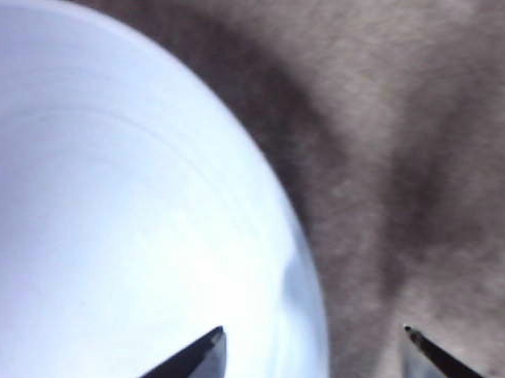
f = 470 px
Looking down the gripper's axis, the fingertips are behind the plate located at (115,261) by 41 mm.
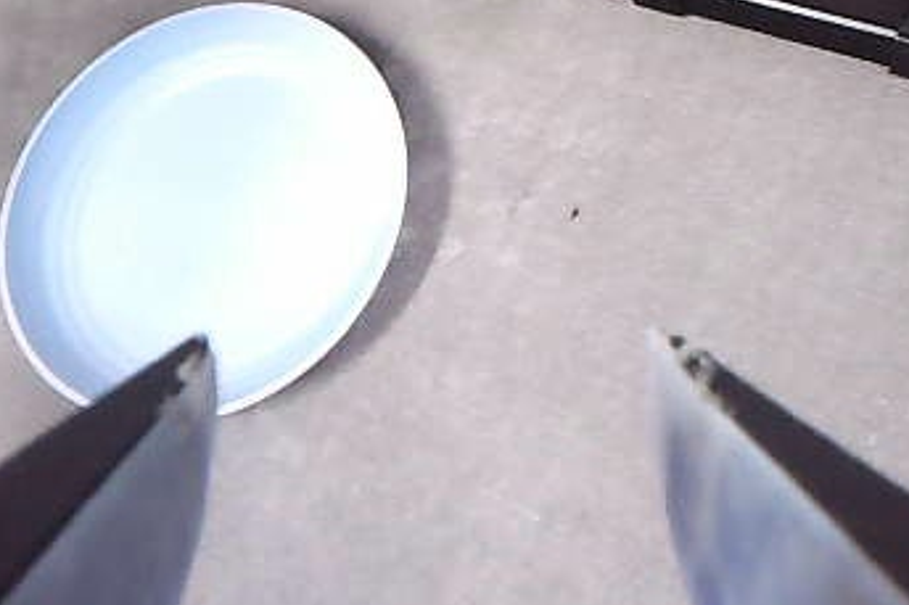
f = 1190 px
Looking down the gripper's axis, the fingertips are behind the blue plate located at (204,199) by 396 mm.
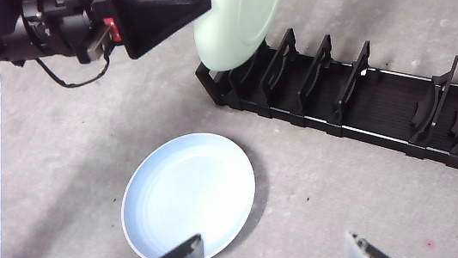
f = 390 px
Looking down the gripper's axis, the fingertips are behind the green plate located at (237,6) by 299 mm.
